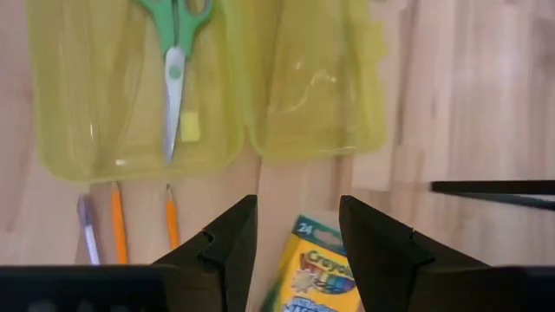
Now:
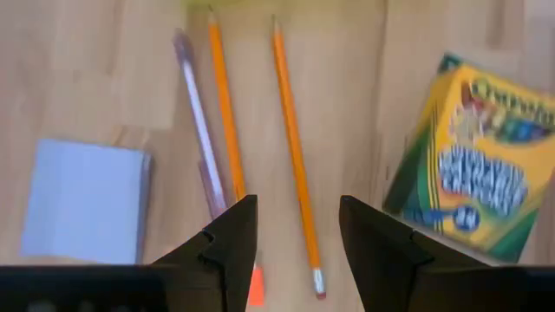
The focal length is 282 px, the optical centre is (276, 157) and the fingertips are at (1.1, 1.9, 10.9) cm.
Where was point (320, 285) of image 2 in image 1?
out of view
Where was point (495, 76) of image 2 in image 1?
[322, 247]
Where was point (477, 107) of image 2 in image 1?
[310, 268]
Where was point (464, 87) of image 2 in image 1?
[302, 256]
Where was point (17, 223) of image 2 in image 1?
out of view
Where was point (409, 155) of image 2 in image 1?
[268, 298]
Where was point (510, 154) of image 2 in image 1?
[330, 301]
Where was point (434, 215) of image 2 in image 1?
out of view
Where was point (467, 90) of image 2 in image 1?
[304, 258]
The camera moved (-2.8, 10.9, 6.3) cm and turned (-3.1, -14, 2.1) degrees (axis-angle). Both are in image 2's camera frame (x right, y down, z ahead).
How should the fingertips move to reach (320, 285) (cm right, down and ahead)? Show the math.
In image 1: out of view, so can't triangulate
Depth ≈ 17.8 cm
Right of the camera = (x - centre x) * depth / focal length = (320 - 276) * 17.8 / 282 = 2.8 cm
Down from the camera = (y - centre y) * depth / focal length = (285 - 157) * 17.8 / 282 = 8.1 cm
From the fingertips = (right, down, depth) - fingertips = (2.8, 8.1, 17.8) - (1.1, 1.9, 10.9) = (1.7, 6.2, 6.9) cm
Between the fingers? no
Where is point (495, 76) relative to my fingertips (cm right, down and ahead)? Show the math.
In image 1: (322, 247)
Lens distortion: small
Without the rotation = (322, 247) rotated by (3.1, 14, -2.1) degrees = (399, 233)
Disparity in y = 233 - 76 = 157 px
Pixels from centre = 233 - 157 = 76 px
Depth = (focal length * move down - pixels from centre * move ahead) / disparity = (282 * 10.9 - 76 * 6.3) / 157 = (3073.8 - 478.8) / 157 = 2595 / 157 = 16.5 cm
Right of the camera ≈ 13.0 cm
Down from the camera ≈ -4.8 cm
From the fingertips = (right, down, depth) - fingertips = (13.0, -4.8, 16.5) - (1.1, 1.9, 10.9) = (11.9, -6.7, 5.6) cm
Between the fingers? no
